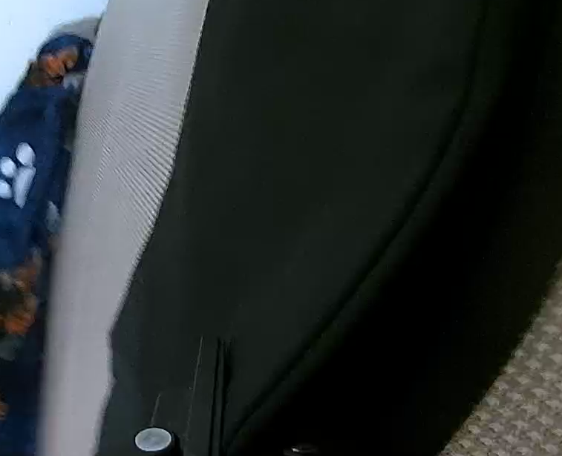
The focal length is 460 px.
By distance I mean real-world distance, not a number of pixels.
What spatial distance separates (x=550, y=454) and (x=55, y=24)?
669 mm

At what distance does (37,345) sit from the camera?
1.777 feet

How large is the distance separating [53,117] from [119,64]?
19.6cm

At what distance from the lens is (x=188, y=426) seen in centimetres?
8.4

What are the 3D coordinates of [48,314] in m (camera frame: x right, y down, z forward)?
(-0.305, 0.115, 0.543)

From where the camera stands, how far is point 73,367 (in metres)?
0.356

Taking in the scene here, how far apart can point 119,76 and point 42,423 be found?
1.721ft

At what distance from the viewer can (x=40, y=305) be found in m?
0.537

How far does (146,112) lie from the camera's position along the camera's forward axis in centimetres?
25.0

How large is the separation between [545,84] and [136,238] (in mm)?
208

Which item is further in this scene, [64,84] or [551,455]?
[64,84]

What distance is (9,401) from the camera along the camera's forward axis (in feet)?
1.801

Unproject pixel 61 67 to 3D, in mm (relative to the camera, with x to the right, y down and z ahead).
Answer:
(-280, -212, 521)

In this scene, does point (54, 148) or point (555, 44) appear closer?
point (555, 44)

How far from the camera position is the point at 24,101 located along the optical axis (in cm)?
51.8

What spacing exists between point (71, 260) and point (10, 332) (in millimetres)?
213

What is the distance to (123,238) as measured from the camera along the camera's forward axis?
25.3cm

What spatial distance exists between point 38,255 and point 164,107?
1.318ft

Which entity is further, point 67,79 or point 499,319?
point 67,79

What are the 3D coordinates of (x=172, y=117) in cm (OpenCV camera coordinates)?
(-5.1, -5.3, 20.9)

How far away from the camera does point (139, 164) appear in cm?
24.7
